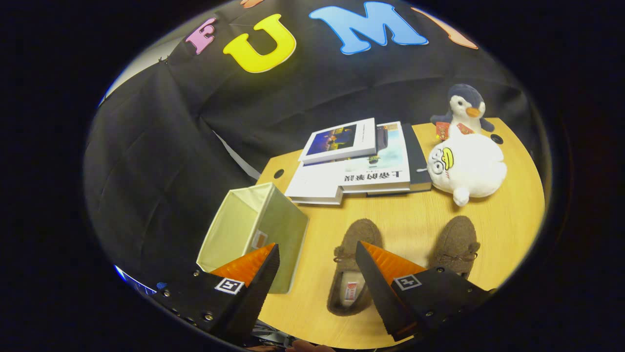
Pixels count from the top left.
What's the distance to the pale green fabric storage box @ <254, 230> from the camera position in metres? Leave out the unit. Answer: 0.264
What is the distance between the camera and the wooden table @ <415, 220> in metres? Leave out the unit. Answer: 0.283
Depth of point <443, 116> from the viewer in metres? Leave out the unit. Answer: 0.270
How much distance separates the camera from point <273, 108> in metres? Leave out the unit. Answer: 0.634
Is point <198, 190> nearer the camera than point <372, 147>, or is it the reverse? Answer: point <372, 147>
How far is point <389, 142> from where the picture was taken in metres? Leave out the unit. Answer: 0.373
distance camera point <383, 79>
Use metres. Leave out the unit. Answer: 0.406
